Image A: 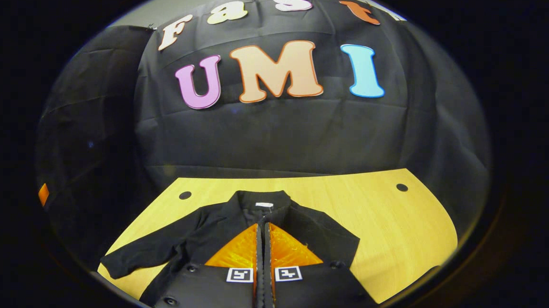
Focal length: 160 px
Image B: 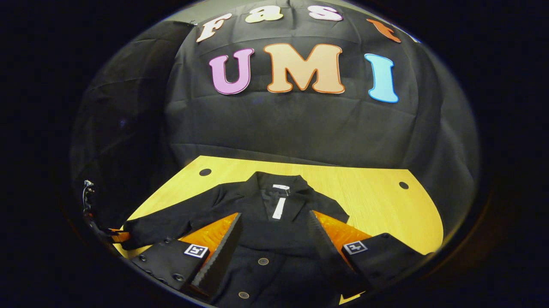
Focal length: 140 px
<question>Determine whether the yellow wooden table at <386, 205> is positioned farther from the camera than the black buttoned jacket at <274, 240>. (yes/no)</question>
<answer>Yes.</answer>
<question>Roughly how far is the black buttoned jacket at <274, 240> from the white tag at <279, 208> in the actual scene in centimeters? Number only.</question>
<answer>11.5</answer>
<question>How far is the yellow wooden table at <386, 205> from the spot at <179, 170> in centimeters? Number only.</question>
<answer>136.1</answer>
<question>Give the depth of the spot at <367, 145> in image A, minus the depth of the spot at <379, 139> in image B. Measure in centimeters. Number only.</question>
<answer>9.8</answer>
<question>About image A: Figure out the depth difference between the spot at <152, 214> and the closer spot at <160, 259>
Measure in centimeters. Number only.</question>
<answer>18.8</answer>
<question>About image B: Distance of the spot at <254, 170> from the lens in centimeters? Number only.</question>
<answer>56.9</answer>
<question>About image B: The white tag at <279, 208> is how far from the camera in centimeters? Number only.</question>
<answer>37.1</answer>
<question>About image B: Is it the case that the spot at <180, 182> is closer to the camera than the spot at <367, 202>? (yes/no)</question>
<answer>No.</answer>
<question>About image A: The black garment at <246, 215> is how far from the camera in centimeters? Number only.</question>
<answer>41.6</answer>
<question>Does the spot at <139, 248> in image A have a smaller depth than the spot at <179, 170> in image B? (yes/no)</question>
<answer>Yes.</answer>
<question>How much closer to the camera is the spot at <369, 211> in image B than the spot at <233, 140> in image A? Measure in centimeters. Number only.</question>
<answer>42.5</answer>
